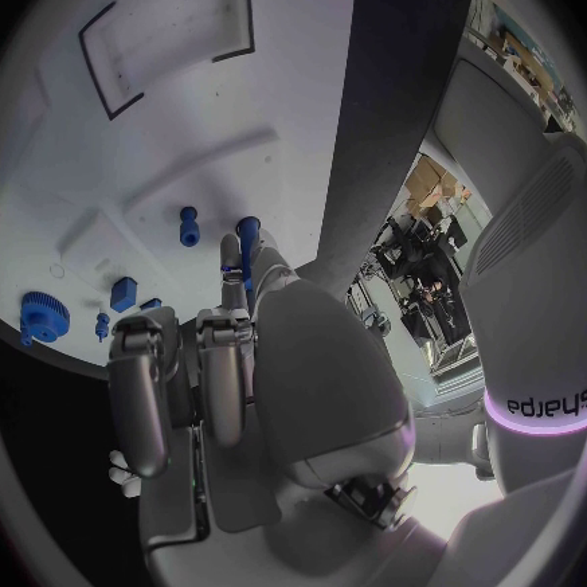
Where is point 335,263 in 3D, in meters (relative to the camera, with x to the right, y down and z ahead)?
(0.073, -0.042, 0.313)

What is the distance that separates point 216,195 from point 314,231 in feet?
0.409

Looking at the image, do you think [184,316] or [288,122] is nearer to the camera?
[288,122]

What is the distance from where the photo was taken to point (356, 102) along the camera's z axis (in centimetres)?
10.7

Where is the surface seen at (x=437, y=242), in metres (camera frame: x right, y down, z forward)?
(2.114, -0.594, 2.129)

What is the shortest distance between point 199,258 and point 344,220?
0.178 metres

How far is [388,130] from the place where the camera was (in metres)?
0.137

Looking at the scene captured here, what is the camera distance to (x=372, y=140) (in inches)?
5.54

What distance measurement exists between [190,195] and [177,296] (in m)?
0.107

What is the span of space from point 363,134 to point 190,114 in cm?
14.1

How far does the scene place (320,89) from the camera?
8.7 cm

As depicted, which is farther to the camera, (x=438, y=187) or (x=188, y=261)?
(x=438, y=187)

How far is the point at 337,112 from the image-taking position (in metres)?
0.103

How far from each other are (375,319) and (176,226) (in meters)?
1.793

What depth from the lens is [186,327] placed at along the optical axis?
239mm

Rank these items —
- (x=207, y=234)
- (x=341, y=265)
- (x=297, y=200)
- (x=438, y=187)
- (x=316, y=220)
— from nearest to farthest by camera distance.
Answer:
(x=207, y=234) < (x=297, y=200) < (x=316, y=220) < (x=341, y=265) < (x=438, y=187)

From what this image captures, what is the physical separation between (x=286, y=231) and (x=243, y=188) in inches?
2.79

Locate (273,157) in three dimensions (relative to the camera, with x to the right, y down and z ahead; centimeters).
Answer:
(-1.3, -7.3, 10.8)

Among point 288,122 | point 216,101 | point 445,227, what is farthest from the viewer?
point 445,227

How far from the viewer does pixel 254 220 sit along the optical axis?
0.139 metres

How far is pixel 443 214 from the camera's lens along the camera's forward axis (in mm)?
2009

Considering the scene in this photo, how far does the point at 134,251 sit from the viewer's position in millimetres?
106

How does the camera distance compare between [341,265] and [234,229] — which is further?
[341,265]
